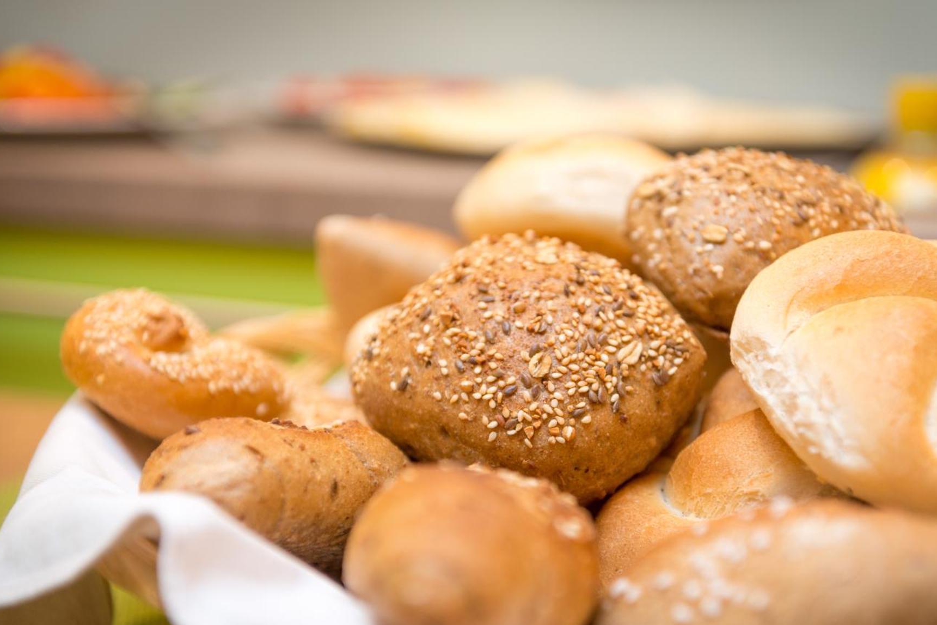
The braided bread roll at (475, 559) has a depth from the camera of 0.324 m.
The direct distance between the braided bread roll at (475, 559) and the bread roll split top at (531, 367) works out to 0.115 m.
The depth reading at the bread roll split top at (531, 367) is 0.429 m.
